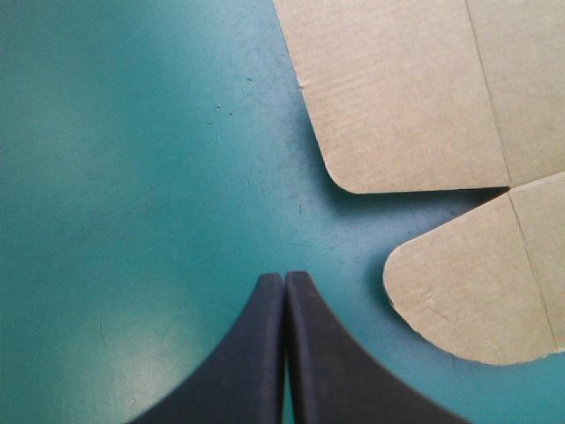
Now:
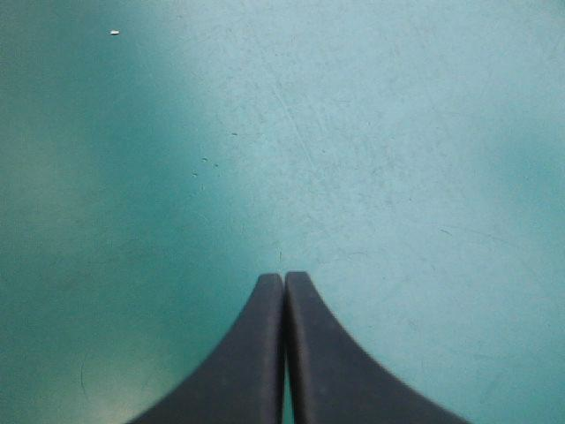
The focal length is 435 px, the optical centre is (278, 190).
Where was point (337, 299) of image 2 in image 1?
[358, 252]
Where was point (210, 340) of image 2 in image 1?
[228, 293]
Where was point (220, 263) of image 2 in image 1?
[237, 216]
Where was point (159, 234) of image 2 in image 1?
[174, 186]
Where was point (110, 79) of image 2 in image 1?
[117, 21]
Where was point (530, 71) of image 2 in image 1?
out of view
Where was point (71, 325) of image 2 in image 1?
[90, 277]
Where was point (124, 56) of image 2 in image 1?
out of view
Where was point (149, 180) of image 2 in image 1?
[162, 130]
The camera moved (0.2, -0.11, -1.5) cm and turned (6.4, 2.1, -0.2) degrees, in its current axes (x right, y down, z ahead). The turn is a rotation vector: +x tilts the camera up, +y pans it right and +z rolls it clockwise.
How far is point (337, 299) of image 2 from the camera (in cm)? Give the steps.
Match in image 1: (358, 252)
Lens distortion: small
Corrected for the turn = (358, 252) rotated by (-6.4, -2.1, 0.2) degrees = (343, 302)
Parallax in x = 343 − 337 = 6 px, too small to triangulate
Estimated depth ≈ 29.1 cm
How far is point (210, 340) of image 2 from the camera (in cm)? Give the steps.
Match in image 1: (228, 293)
Lens distortion: small
Corrected for the turn = (228, 293) rotated by (-6.4, -2.1, 0.2) degrees = (209, 346)
Parallax in y = 346 − 340 = 6 px, too small to triangulate
Estimated depth ≈ 28.6 cm
